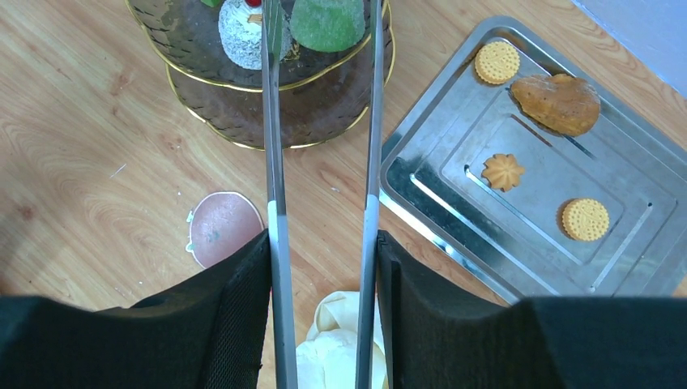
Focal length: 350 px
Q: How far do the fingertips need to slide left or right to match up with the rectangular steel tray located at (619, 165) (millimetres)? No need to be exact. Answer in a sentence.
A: The left-right offset of the rectangular steel tray with respect to the end effector is 326 mm to the right.
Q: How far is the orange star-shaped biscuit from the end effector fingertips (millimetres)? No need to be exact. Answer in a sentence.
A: Measured from the fingertips, the orange star-shaped biscuit is 303 mm away.
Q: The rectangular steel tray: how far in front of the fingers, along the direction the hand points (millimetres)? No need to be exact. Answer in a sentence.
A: Ignoring sideways offset, the rectangular steel tray is ahead of the fingertips along the tool axis by 200 mm.
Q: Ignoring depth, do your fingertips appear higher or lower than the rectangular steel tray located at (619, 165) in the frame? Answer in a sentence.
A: The fingertips are lower in the frame.
